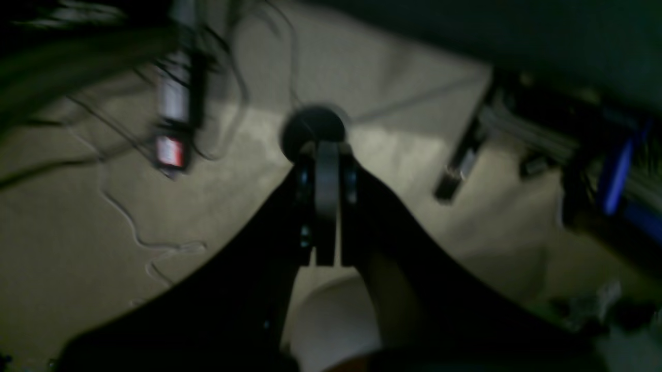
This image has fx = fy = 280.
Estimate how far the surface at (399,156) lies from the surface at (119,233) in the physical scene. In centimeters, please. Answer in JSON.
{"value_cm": 18.5}
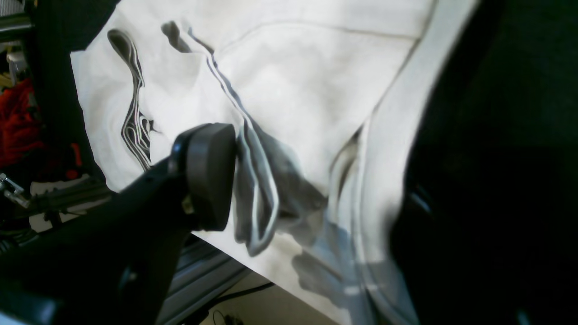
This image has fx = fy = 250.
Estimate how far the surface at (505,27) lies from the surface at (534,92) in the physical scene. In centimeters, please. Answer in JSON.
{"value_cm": 1.8}
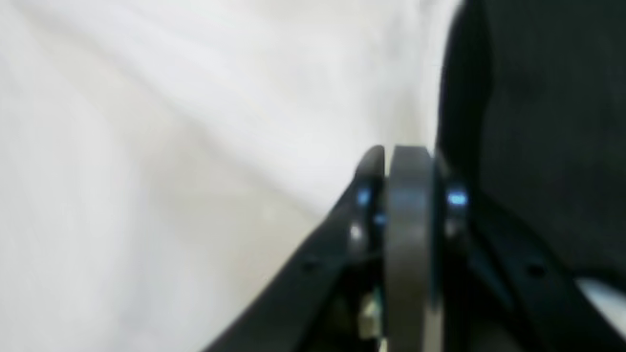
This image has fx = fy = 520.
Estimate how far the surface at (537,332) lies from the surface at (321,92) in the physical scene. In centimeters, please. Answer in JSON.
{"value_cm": 12.8}
